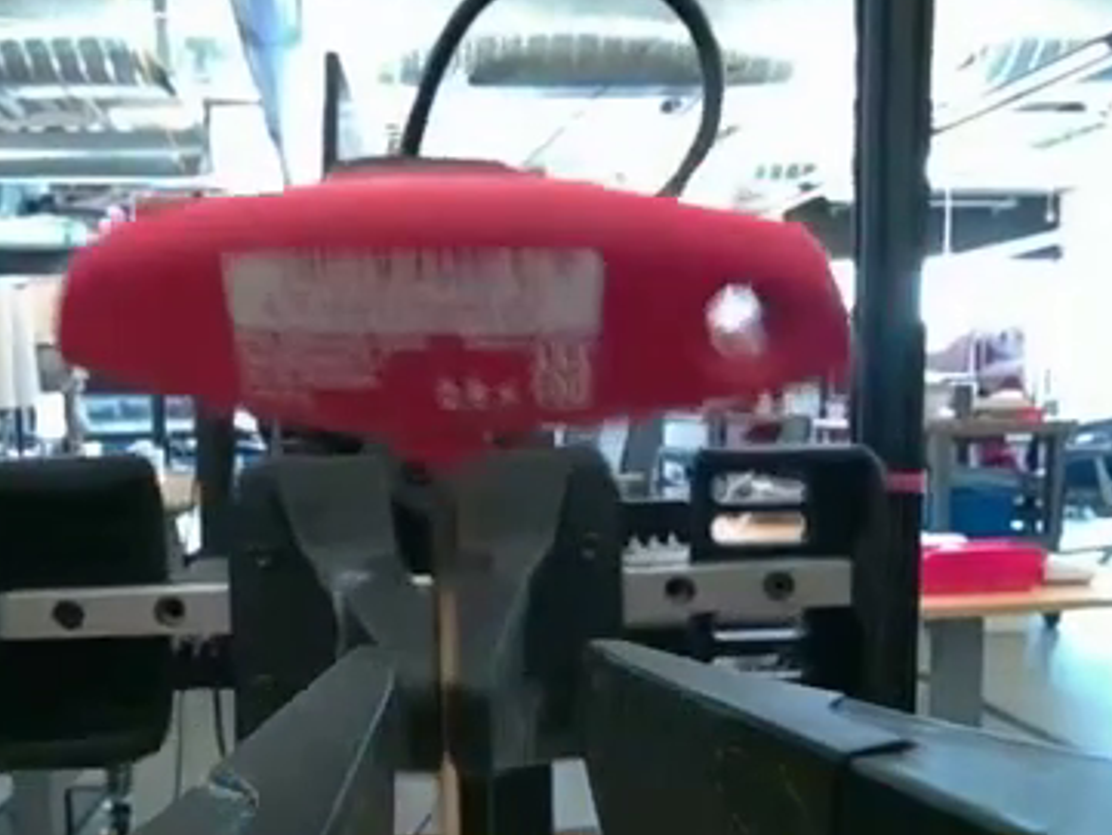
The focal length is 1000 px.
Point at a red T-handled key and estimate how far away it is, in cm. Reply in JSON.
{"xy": [423, 306], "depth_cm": 9.4}
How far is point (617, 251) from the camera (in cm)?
9.2
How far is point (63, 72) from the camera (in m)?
4.538
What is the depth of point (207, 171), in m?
5.192
